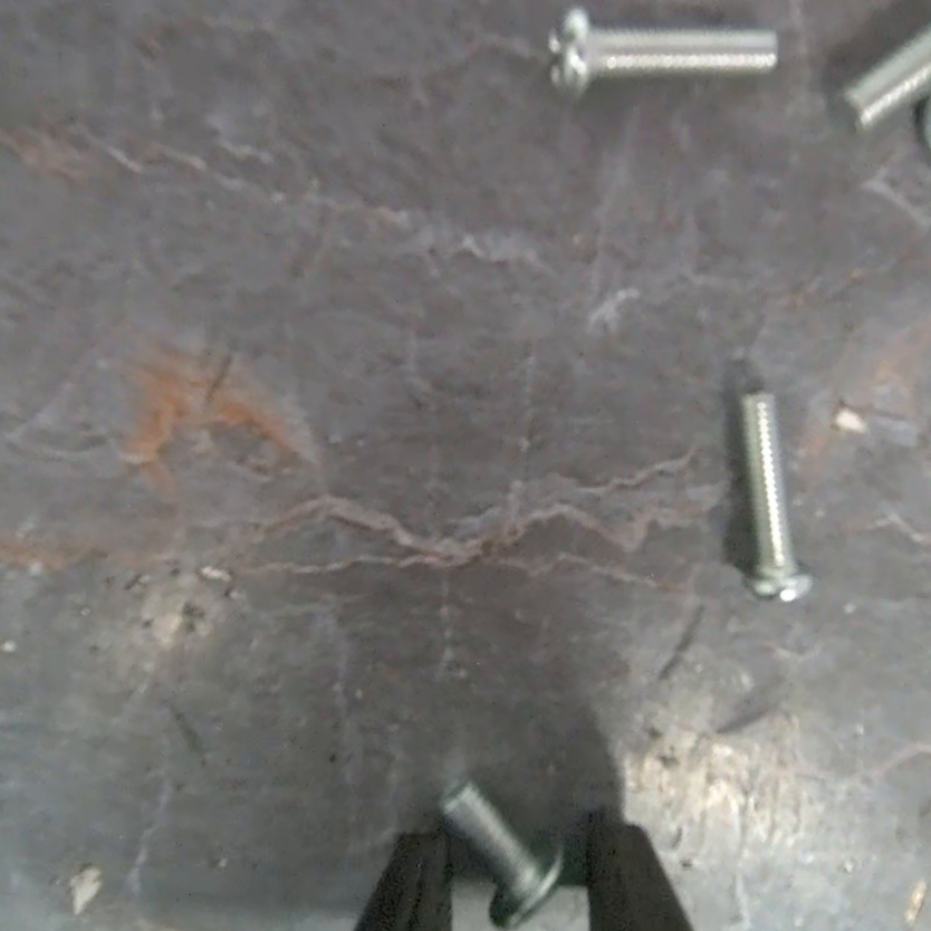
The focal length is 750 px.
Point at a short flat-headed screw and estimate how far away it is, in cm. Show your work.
Location: (522, 871)
Edges: (482, 791), (538, 908)
Size in the image = sqrt((538 - 482)**2 + (908 - 791)**2) = 130 px
Physical size ~ 1.7 cm
Distance = focal length * physical size / size in the image = 750 * 1.7 / 130 = 9.8 cm
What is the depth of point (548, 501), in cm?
8.6
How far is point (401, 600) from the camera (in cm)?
8.7
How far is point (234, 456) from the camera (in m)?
0.082
